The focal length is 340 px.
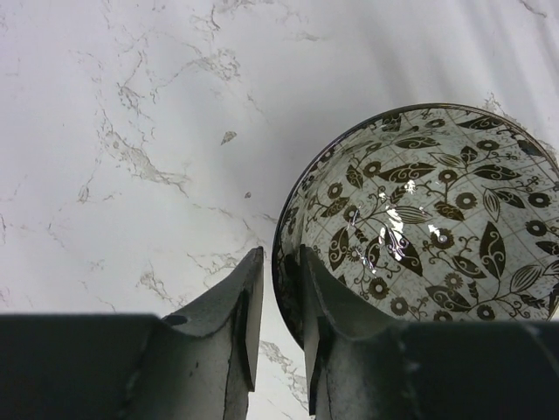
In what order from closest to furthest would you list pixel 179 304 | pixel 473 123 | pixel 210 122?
pixel 473 123
pixel 210 122
pixel 179 304

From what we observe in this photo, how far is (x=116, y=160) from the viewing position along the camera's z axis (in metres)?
0.23

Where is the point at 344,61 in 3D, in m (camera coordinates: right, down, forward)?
(0.035, -0.086, 0.198)

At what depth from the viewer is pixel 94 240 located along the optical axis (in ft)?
0.78

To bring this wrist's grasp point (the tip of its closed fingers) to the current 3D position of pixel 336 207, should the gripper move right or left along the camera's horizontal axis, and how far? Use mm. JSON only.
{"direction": "right", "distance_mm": 28}

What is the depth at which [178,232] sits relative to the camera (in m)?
0.23

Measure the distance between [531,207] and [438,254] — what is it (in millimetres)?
45

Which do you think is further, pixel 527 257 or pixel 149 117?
pixel 149 117

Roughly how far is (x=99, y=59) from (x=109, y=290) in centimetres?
15.7

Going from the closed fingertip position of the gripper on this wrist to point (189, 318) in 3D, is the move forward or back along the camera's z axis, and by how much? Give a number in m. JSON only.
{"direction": "back", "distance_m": 0.075}

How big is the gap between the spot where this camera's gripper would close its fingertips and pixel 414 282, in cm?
7.1

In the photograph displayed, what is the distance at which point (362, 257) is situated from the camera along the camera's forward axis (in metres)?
0.18

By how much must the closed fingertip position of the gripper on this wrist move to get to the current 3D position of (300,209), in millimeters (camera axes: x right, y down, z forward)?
(8, -19, 1)

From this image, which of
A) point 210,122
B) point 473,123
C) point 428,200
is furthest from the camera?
point 210,122

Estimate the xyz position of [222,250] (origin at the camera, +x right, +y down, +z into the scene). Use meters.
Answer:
(-0.041, 0.026, 0.225)

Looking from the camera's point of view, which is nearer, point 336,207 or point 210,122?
point 336,207

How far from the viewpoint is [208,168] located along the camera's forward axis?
0.22 metres

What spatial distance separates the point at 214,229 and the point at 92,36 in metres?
0.15

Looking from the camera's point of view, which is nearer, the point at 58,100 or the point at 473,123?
the point at 473,123

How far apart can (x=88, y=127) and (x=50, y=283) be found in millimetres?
119

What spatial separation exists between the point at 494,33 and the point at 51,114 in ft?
0.91

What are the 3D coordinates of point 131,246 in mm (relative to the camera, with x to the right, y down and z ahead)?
(-105, 24, 235)

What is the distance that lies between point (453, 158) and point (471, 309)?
6.7 cm

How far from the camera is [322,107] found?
0.666 feet

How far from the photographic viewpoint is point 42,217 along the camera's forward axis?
0.798 ft

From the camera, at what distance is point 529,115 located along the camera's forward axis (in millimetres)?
187

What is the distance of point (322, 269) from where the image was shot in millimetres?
113
